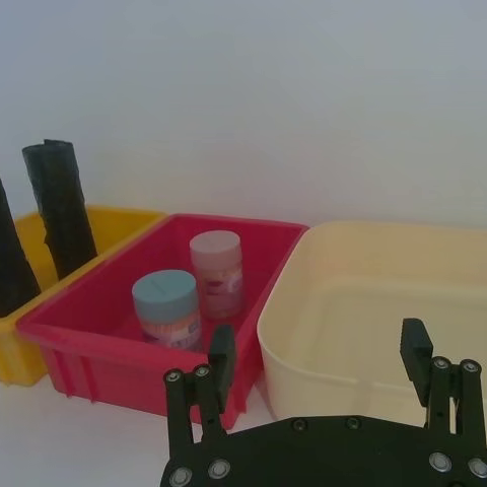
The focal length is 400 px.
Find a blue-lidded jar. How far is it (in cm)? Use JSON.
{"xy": [164, 294], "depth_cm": 30.5}
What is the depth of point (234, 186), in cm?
54.0
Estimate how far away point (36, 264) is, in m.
0.485
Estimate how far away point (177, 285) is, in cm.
31.6
